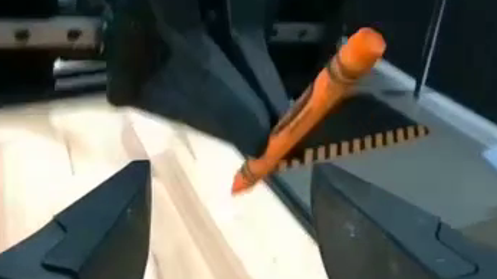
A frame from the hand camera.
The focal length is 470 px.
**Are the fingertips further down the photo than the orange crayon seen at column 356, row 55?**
yes

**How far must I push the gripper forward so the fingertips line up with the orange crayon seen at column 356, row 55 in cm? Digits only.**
1.5

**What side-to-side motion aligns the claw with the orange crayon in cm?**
right 3.1

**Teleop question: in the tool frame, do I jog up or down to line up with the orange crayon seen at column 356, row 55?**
up

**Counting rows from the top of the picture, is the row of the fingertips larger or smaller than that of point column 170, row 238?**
smaller

